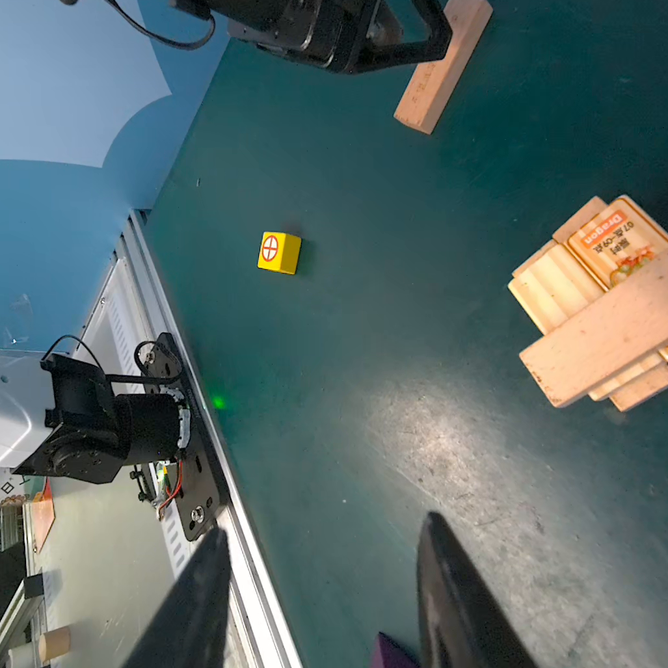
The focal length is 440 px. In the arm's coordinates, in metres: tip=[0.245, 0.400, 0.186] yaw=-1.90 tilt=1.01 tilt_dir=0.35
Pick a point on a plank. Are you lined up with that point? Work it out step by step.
Plank: at (428, 92)
Going straight down, the gripper lands at: (548, 472)
Gap right in the image ≈ -0.036 m
Gap up in the image ≈ 0.210 m
Image right, in the arm's axes = (cos(yaw), sin(yaw)) = (cos(-1.90), sin(-1.90)) = (-0.323, -0.946)
Image up, in the arm's axes = (-sin(yaw), cos(yaw)) = (0.946, -0.323)
Move = gap right × image right + gap up × image up = -0.036 × (-0.323, -0.946) + 0.210 × (0.946, -0.323) = (0.210, -0.034) m
Goal = tip + move = (0.245, 0.400) + (0.210, -0.034) = (0.455, 0.366) m
Distance to move = √(0.210² + (-0.034)²) = 0.213 m
Lined up (within 0.02 m)? 0.213 ≥ 0.02, so no
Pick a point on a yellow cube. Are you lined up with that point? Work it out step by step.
Yellow cube: at (281, 246)
Going straight down, the gripper lands at: (548, 472)
Gap right in the image ≈ -0.172 m
Gap up in the image ≈ 0.151 m
Image right, in the arm's axes = (cos(yaw), sin(yaw)) = (cos(-1.90), sin(-1.90)) = (-0.323, -0.946)
Image up, in the arm's axes = (-sin(yaw), cos(yaw)) = (0.946, -0.323)
Move = gap right × image right + gap up × image up = -0.172 × (-0.323, -0.946) + 0.151 × (0.946, -0.323) = (0.198, 0.114) m
Goal = tip + move = (0.245, 0.400) + (0.198, 0.114) = (0.443, 0.514) m
Distance to move = √(0.198² + 0.114²) = 0.228 m
Lined up (within 0.02 m)? 0.228 ≥ 0.02, so no
